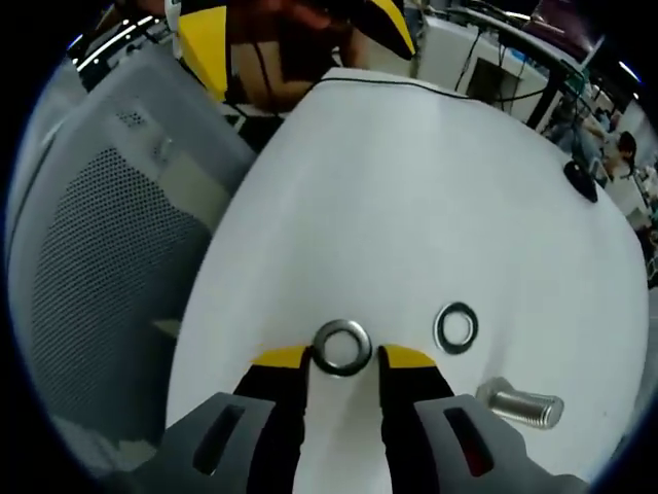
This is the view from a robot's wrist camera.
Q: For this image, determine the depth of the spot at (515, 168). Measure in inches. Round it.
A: 7in.
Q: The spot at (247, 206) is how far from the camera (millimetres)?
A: 166mm.
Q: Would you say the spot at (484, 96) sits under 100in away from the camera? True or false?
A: True.
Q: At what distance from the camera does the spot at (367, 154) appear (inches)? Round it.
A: 7in.
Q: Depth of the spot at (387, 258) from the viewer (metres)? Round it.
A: 0.15m.
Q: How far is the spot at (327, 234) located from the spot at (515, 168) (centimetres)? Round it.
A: 24cm.
